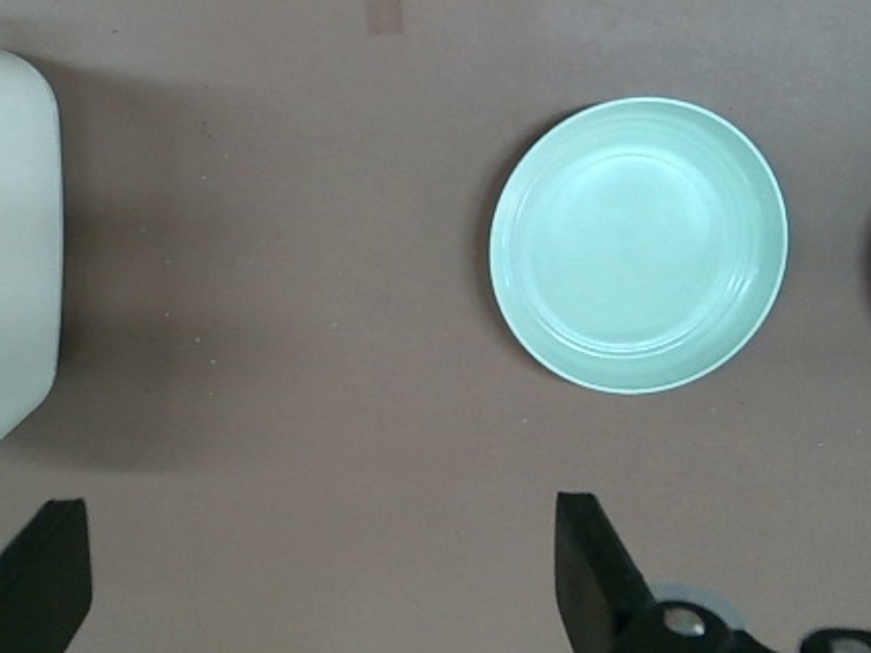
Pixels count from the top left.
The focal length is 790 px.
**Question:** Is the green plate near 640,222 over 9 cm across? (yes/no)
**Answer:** yes

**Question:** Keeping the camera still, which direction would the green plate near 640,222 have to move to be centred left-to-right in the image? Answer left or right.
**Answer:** left

